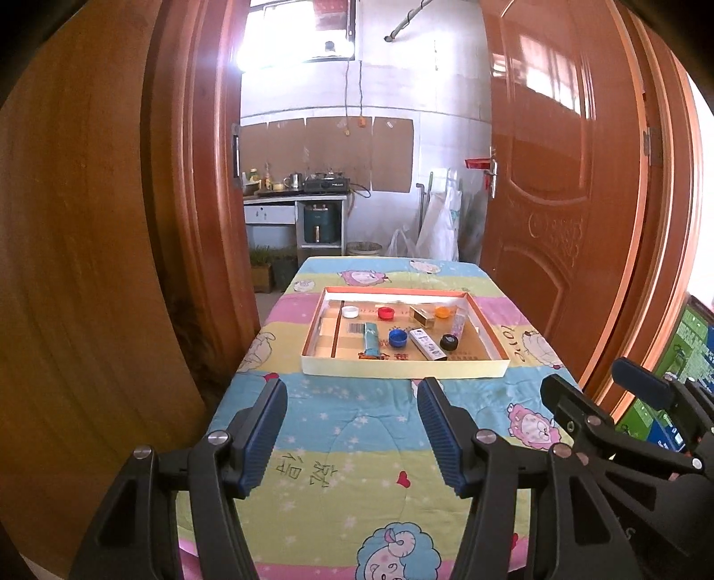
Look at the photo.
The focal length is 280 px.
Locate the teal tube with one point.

column 371, row 341

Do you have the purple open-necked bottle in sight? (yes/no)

no

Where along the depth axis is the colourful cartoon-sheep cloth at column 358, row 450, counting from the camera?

26.8 cm

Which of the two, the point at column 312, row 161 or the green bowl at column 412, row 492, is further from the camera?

can't see any green bowl

